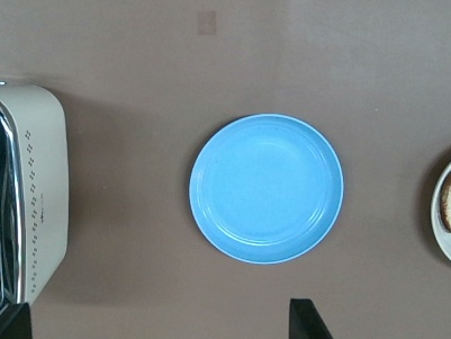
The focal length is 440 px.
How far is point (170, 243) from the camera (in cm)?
59.1
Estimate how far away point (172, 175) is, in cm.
57.7
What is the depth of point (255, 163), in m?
0.570
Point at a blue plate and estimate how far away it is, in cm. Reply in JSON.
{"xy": [267, 179], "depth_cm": 57.4}
